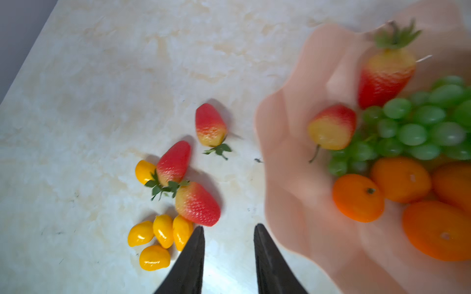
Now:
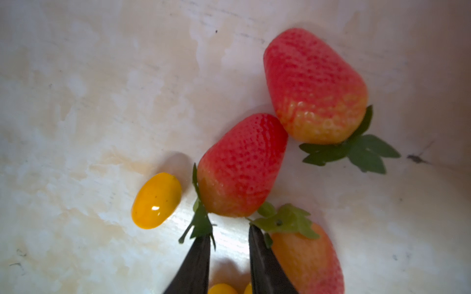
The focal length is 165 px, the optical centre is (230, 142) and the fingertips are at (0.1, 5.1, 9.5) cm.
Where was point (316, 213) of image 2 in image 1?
[215, 183]
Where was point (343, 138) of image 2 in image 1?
[215, 144]
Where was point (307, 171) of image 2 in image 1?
[212, 162]
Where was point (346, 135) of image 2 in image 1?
[216, 143]
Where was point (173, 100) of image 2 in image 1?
[162, 126]
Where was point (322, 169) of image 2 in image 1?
[218, 162]
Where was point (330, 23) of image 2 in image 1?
[226, 101]
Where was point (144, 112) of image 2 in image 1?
[149, 130]
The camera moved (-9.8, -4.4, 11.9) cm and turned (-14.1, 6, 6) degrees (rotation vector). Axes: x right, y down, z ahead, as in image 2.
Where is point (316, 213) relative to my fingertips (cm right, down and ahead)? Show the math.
In image 1: (215, 183)
Lens distortion: small
With the camera's turn undone = (215, 183) rotated by (14.1, -6, -6) degrees = (200, 144)
Shift in x = 200 − 316 = -116 px
Pixels from centre = 200 − 230 = -30 px
Depth = (focal length × move right − pixels from centre × move ahead) ÷ shift = (165 × (-9.8) − (-30) × 11.9) ÷ (-116) = (-1617 − (-357)) ÷ (-116) = -1260 ÷ (-116) = 10.9 cm
Right of the camera ≈ 5.8 cm
Down from the camera ≈ 4.4 cm
Offset = (right, down, depth) − fingertips = (5.8, 4.4, 10.9) − (0.1, 5.1, 9.5) = (5.7, -0.7, 1.4) cm
If I closed now, would that point be between the fingertips? no
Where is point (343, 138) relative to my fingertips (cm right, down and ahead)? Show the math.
In image 1: (215, 144)
Lens distortion: small
With the camera's turn undone = (215, 144) rotated by (14.1, -6, -6) degrees = (195, 105)
Shift in x = 195 − 343 = -148 px
Pixels from centre = 195 − 230 = -35 px
Depth = (focal length × move right − pixels from centre × move ahead) ÷ shift = (165 × (-9.8) − (-35) × 11.9) ÷ (-148) = (-1617 − (-416.5)) ÷ (-148) = -1200.5 ÷ (-148) = 8.1 cm
Right of the camera = (x − centre x) × depth ÷ focal length = (343 − 230) × 8.1 ÷ 165 = 5.5 cm
Down from the camera = (y − centre y) × depth ÷ focal length = (138 − 142) × 8.1 ÷ 165 = -0.2 cm
Offset = (right, down, depth) − fingertips = (5.5, -0.2, 8.1) − (0.1, 5.1, 9.5) = (5.4, -5.3, -1.4) cm
If I closed now, would that point be between the fingertips? no
